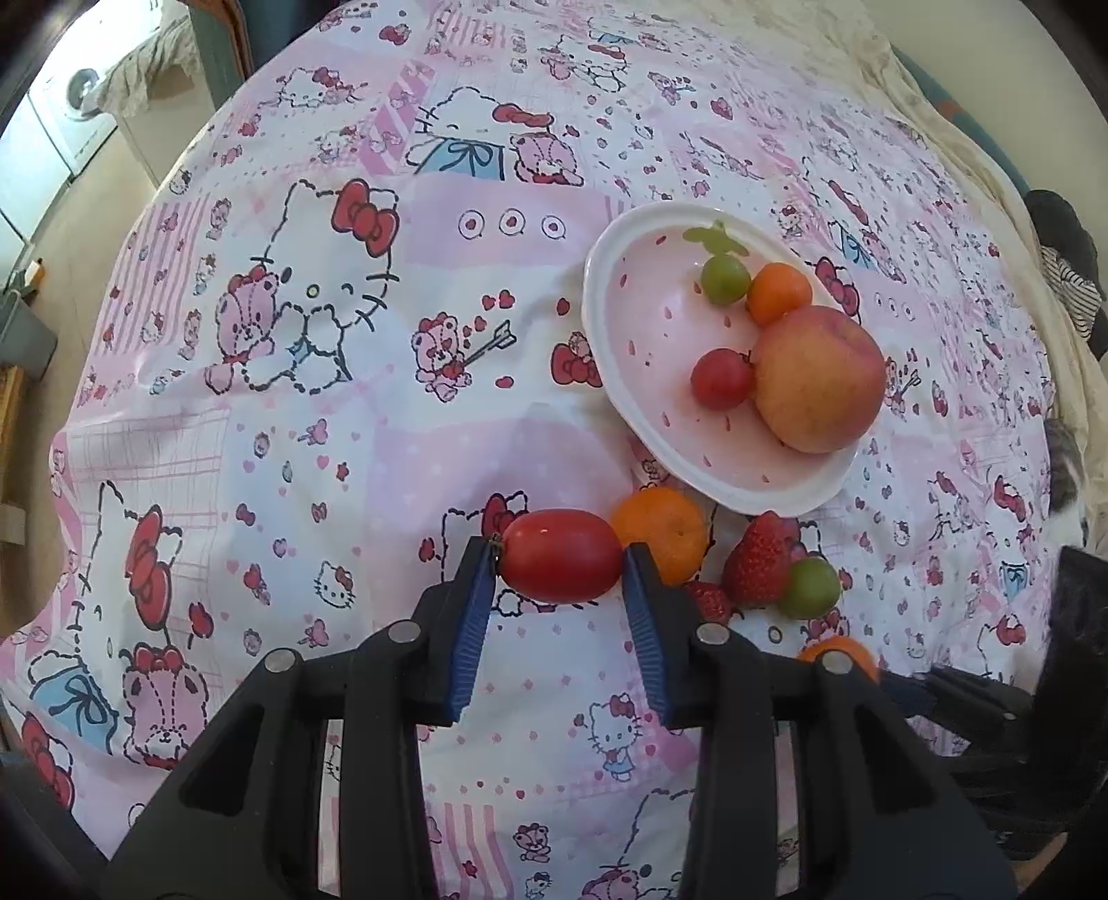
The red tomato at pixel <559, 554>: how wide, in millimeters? Approx. 33 mm
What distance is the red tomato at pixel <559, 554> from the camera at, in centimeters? Approx. 10.9 cm
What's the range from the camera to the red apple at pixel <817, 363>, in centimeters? Approx. 17.3 cm
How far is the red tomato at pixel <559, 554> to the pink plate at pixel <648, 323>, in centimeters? Approx. 16.2 cm
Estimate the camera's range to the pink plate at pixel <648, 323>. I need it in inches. Approx. 9.0 in
